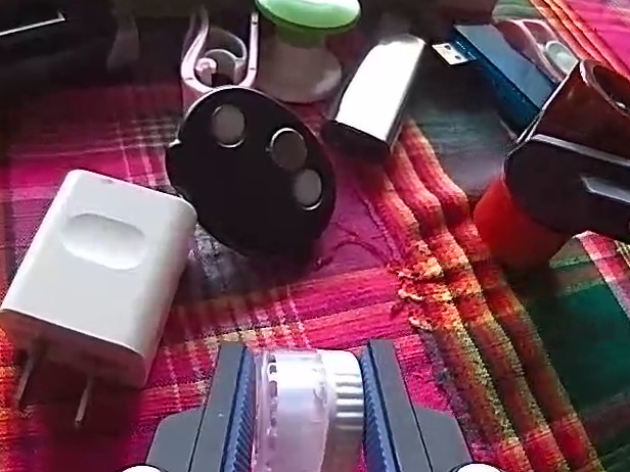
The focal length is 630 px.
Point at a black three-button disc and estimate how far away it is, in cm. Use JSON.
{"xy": [258, 179], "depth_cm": 15.3}
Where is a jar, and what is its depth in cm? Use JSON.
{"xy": [600, 118], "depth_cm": 13.7}
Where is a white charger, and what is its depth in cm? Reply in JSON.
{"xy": [103, 288], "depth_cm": 12.2}
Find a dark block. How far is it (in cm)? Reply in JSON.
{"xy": [7, 60], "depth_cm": 16.3}
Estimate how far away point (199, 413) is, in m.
0.096
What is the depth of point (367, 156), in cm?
19.0
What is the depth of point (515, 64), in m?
0.225
